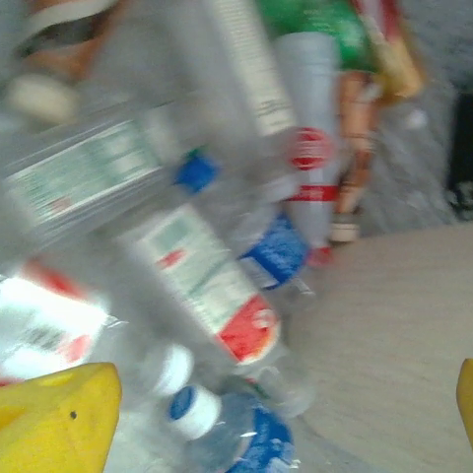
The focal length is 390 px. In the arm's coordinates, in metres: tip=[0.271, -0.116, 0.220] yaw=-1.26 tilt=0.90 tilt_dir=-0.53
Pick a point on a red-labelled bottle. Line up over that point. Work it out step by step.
Red-labelled bottle: at (213, 286)
Going straight down, the gripper lands at: (96, 326)
Gap right in the image ≈ 0.070 m
Gap up in the image ≈ 0.019 m
Image right, in the arm's axes = (cos(yaw), sin(yaw)) = (cos(-1.26), sin(-1.26)) = (0.306, -0.952)
Image up, in the arm's axes = (-sin(yaw), cos(yaw)) = (0.952, 0.306)
Move = gap right · image right + gap up · image up = 0.070 · (0.306, -0.952) + 0.019 · (0.952, 0.306) = (0.040, -0.061) m
New position = tip + move = (0.271, -0.116) + (0.040, -0.061) = (0.311, -0.177) m
Distance to move = √(0.040² + (-0.061)²) = 0.073 m
Lined up before the move (within 0.02 m)? 0.073 ≥ 0.02, so no
